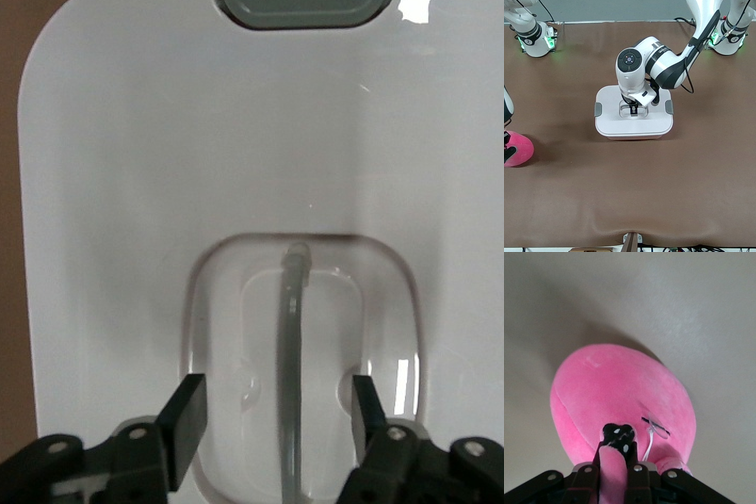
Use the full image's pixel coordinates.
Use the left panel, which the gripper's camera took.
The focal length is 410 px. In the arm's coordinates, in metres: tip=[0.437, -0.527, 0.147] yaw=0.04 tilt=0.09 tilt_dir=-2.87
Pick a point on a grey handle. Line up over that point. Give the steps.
Grey handle: at (292, 345)
Spot straight below the gripper: (279, 404)
Error right in the image ≈ 0.006 m
Error up in the image ≈ 0.025 m
Image right, in the arm's axes = (cos(yaw), sin(yaw)) = (cos(0.04), sin(0.04)) = (0.999, 0.040)
Image up, in the arm's axes = (-sin(yaw), cos(yaw)) = (-0.040, 0.999)
Move = error right × image right + error up × image up = 0.006 × (0.999, 0.040) + 0.025 × (-0.040, 0.999) = (0.005, 0.025) m
Target = tip + move = (0.437, -0.527) + (0.005, 0.025) = (0.442, -0.502) m
Length of the move = √(0.005² + 0.025²) = 0.025 m
Lined up already (within 0.02 m)? 0.025 ≥ 0.02, so no
